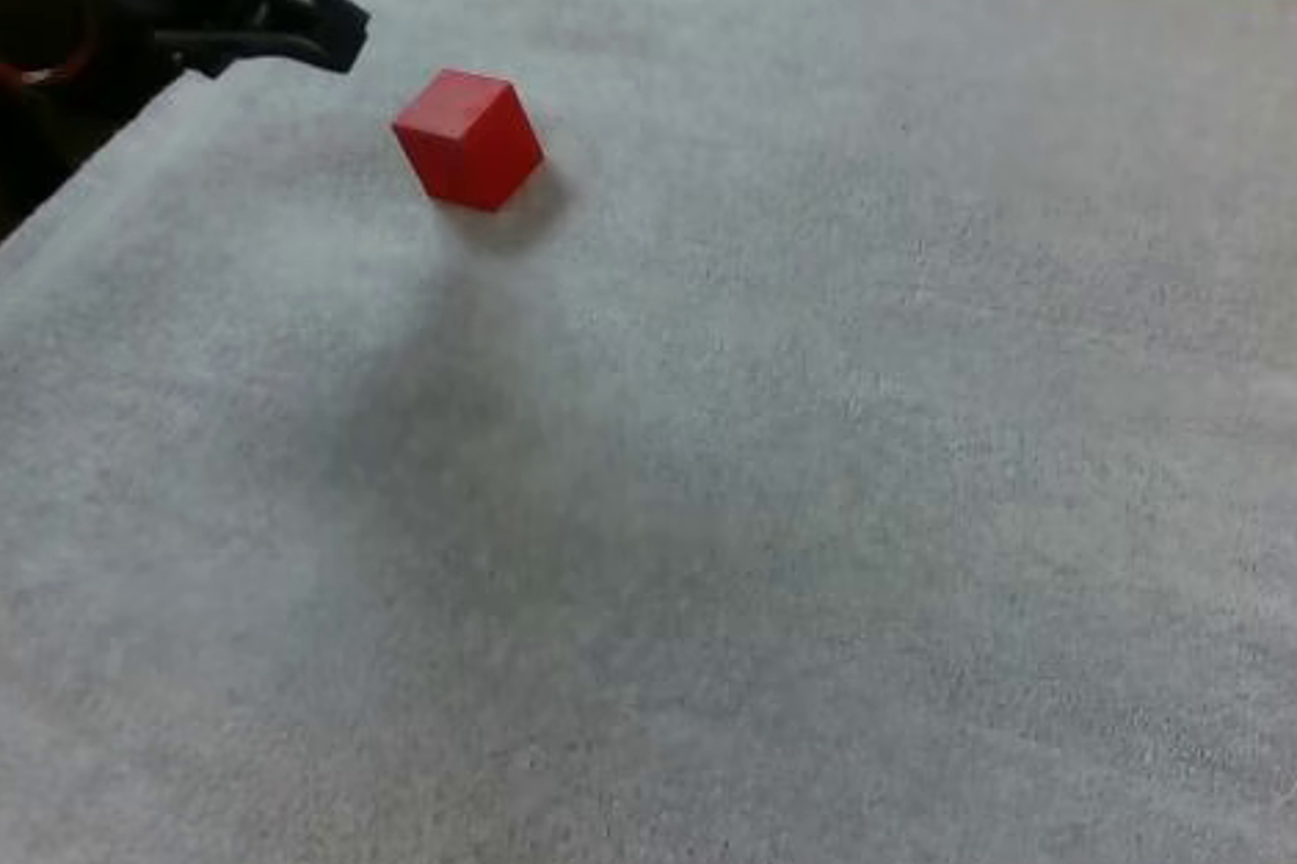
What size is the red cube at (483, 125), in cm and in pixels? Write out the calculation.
Real size: about 5.6 cm
Edges: (424, 185), (515, 94)
Size in pixels = sqrt((515 - 424)^2 + (185 - 94)^2) = 129 px
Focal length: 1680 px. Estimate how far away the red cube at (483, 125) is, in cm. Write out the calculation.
Distance = focal length * real size / size in pixels = 1680 * 5.6 / 129 = 72.9 cm
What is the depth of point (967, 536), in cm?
55.0
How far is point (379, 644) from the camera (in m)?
0.58
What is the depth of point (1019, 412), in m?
0.58
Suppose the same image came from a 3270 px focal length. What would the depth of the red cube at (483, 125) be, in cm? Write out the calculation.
Distance = focal length * real size / size in pixels = 3270 * 5.6 / 129 = 142.0 cm
